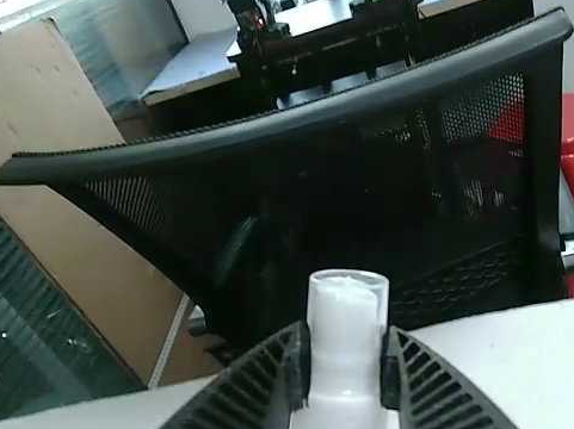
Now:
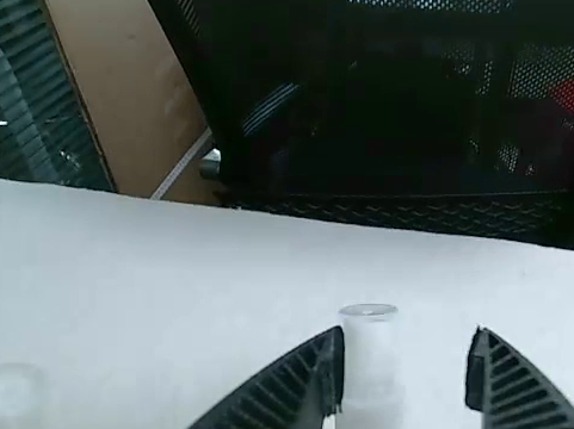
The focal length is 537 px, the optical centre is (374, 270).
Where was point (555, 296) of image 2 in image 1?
[527, 353]
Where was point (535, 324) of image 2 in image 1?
[516, 389]
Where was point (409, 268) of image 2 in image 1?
hidden
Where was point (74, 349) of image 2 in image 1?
out of view
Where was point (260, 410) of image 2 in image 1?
on the gripper
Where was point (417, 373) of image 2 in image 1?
out of view
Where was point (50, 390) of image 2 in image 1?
out of view
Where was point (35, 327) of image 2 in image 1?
out of view
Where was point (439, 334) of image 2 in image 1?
out of view
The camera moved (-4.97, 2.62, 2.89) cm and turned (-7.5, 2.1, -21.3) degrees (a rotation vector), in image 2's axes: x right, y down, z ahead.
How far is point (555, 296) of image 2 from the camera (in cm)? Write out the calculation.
Same point in image 1: (527, 353)
Lens distortion: small
Without the rotation = (527, 353) rotated by (7.5, -2.1, 21.3) degrees = (477, 328)
Parallax in x = 477 - 555 = -78 px
Pixels from centre = 477 - 374 = 103 px
Depth = (focal length · move right - pixels from centre · move ahead) / parallax = (537 · (-4.97) - 103 · 2.89) / (-78) = (-2668.89 - 297.67) / (-78) = -2966.56 / (-78) = 38.0 cm
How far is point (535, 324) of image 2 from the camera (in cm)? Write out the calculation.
Same point in image 1: (516, 389)
Lens distortion: small
Without the rotation = (516, 389) rotated by (7.5, -2.1, 21.3) degrees = (454, 356)
Parallax in x = 454 - 535 = -81 px
Pixels from centre = 454 - 374 = 80 px
Depth = (focal length · move right - pixels from centre · move ahead) / parallax = (537 · (-4.97) - 80 · 2.89) / (-81) = (-2668.89 - 231.2) / (-81) = -2900.09 / (-81) = 35.8 cm
